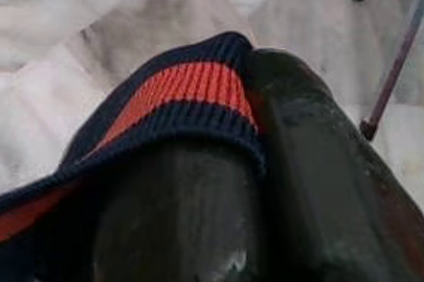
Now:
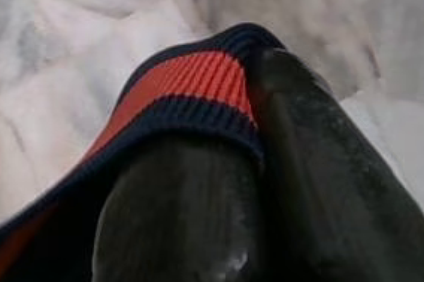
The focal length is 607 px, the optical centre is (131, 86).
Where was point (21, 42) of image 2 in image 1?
out of view
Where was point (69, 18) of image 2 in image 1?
out of view
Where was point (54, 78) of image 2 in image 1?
out of view
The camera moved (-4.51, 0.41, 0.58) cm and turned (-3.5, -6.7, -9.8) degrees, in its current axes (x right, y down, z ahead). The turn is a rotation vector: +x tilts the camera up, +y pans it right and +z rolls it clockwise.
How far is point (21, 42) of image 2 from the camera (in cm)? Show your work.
In image 1: out of view, so can't triangulate
Depth by eye ≈ 96.5 cm
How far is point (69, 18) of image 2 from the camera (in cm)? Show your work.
In image 1: out of view, so can't triangulate
Depth by eye ≈ 100.3 cm
